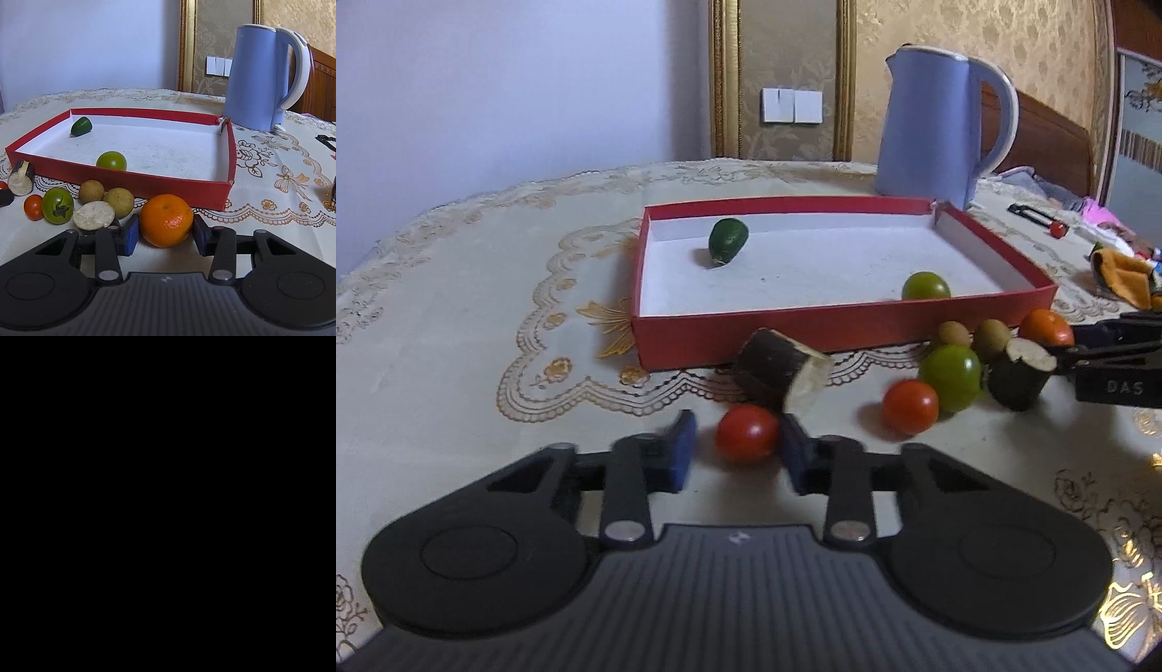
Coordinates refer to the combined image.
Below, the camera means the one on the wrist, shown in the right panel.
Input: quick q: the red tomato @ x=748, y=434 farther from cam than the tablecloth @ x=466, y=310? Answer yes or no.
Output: No
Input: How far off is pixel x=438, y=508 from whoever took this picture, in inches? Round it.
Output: Maybe 2 inches.
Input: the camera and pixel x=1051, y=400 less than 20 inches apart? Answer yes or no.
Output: Yes
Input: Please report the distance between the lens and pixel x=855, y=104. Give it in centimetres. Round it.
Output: It's roughly 97 centimetres from the lens.
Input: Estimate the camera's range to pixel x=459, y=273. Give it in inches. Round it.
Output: The camera is 13 inches from pixel x=459, y=273.
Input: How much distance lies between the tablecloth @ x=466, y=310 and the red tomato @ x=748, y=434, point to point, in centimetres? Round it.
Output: It comes to 26 centimetres.
